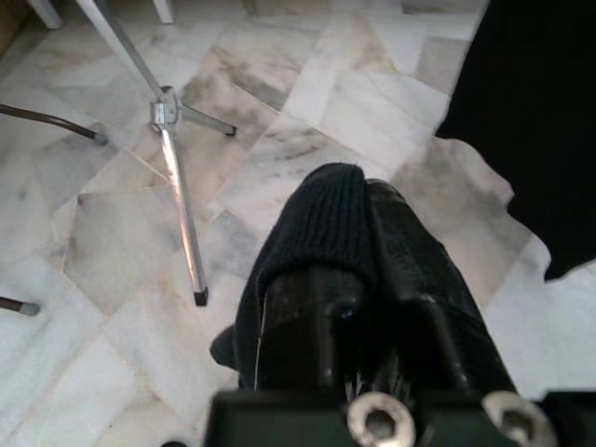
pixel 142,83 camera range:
57.4 centimeters
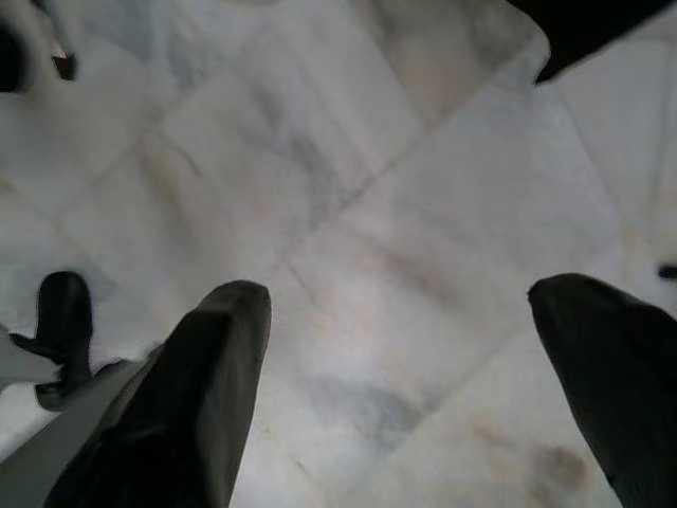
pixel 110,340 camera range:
61.1 centimeters
